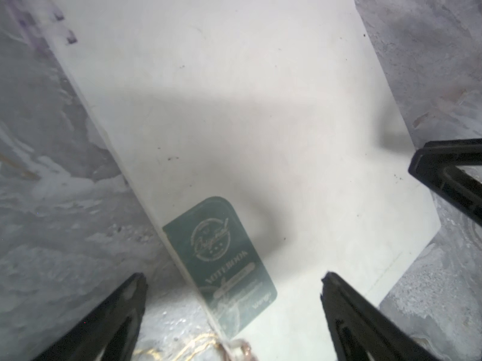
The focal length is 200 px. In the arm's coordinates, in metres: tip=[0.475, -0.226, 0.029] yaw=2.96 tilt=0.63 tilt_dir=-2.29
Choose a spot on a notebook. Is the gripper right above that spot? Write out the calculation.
Notebook: pixel (240, 106)
Where the gripper would land: (225, 271)
Error right in the image ≈ 0.007 m
Error up in the image ≈ 0.085 m
Image right, in the arm's axes = (cos(yaw), sin(yaw)) = (cos(2.96), sin(2.96)) = (-0.984, 0.181)
Image up, in the arm's axes = (-sin(yaw), cos(yaw)) = (-0.181, -0.984)
Move = error right × image right + error up × image up = 0.007 × (-0.984, 0.181) + 0.085 × (-0.181, -0.984) = (-0.022, -0.082) m
Goal = tip + move = (0.475, -0.226) + (-0.022, -0.082) = (0.453, -0.308) m
Length of the move = √((-0.022)² + (-0.082)²) = 0.085 m
Lined up (within 0.02 m)? 0.085 ≥ 0.02, so no
